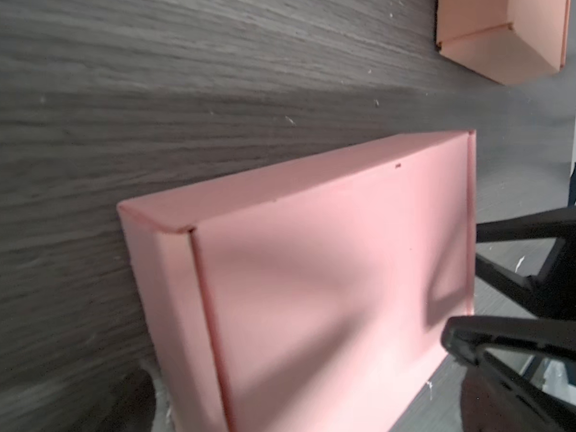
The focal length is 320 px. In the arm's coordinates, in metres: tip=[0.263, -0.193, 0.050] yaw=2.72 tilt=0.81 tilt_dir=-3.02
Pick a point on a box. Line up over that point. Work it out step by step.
Box: at (305, 290)
Where the gripper would land: (301, 392)
Error right in the picture ≈ -0.001 m
Error up in the picture ≈ 0.030 m
Picture right, in the arm's axes = (cos(yaw), sin(yaw)) = (cos(2.72), sin(2.72)) = (-0.912, 0.409)
Picture up, in the arm's axes = (-sin(yaw), cos(yaw)) = (-0.409, -0.912)
Move = error right · picture right + error up · picture up = -0.001 · (-0.912, 0.409) + 0.030 · (-0.409, -0.912) = (-0.011, -0.028) m
Goal = tip + move = (0.263, -0.193) + (-0.011, -0.028) = (0.252, -0.221) m
Length of the move = √((-0.011)² + (-0.028)²) = 0.030 m
Lined up to begin with (within 0.02 m)? 0.030 ≥ 0.02, so no
